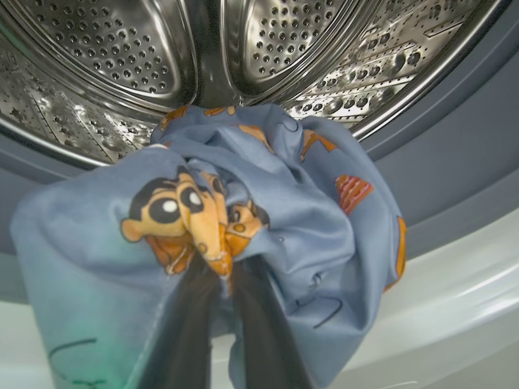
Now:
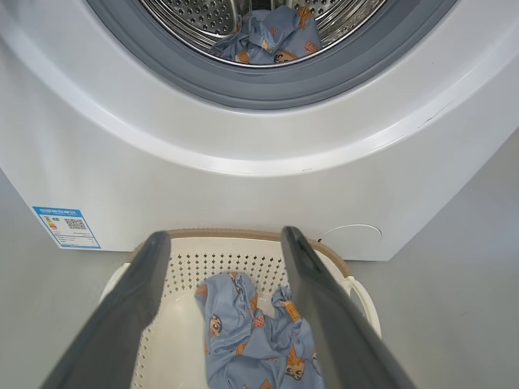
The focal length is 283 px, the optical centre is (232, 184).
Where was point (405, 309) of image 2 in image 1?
out of view
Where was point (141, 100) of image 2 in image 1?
out of view
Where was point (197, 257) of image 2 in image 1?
out of view
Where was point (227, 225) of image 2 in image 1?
out of view
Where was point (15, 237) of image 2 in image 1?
out of view
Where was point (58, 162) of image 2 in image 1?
out of view
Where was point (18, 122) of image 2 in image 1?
out of view
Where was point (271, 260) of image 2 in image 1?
out of view
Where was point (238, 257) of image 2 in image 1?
out of view
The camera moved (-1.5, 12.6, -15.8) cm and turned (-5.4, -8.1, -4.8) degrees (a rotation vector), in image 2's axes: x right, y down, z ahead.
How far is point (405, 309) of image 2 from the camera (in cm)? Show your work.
Same point in image 1: out of view, so can't triangulate
Estimated depth ≈ 46.6 cm
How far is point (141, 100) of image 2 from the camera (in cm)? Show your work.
Same point in image 1: out of view, so can't triangulate
Estimated depth ≈ 28.6 cm
